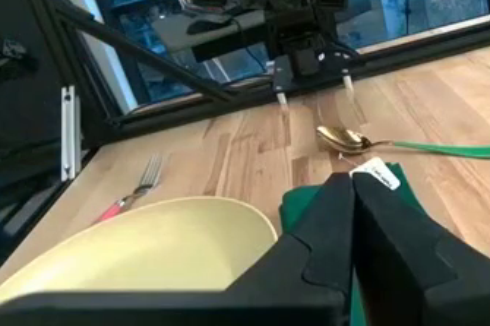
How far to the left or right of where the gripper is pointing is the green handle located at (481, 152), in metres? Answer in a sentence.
Centering the tool tip on the green handle located at (481, 152) calls for a sideways translation of 0.158 m to the right.
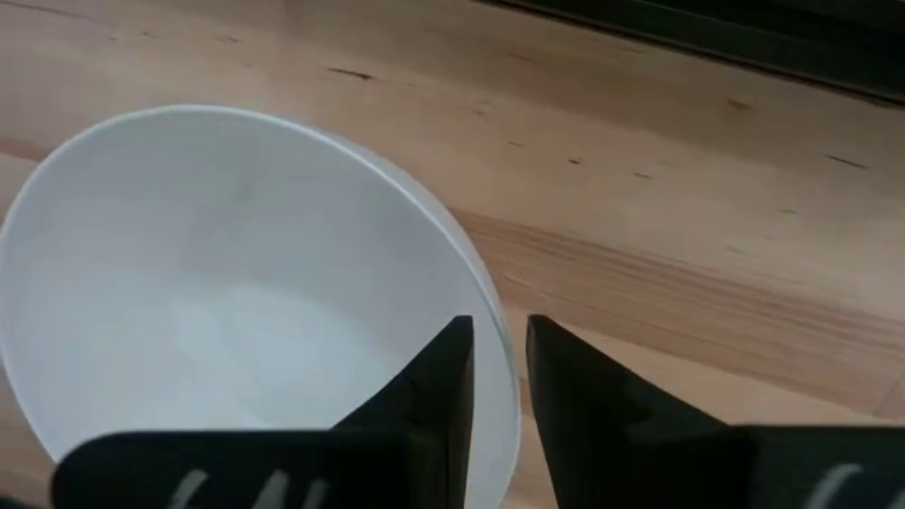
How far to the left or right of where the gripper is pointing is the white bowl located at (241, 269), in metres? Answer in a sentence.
Centering the tool tip on the white bowl located at (241, 269) calls for a sideways translation of 0.102 m to the left.
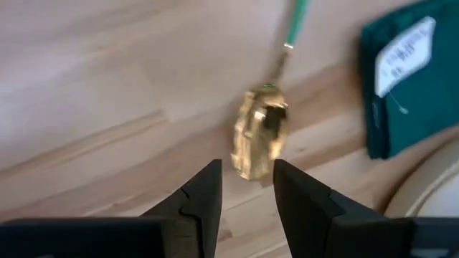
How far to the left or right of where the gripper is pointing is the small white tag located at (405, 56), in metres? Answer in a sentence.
Centering the tool tip on the small white tag located at (405, 56) calls for a sideways translation of 0.112 m to the right.
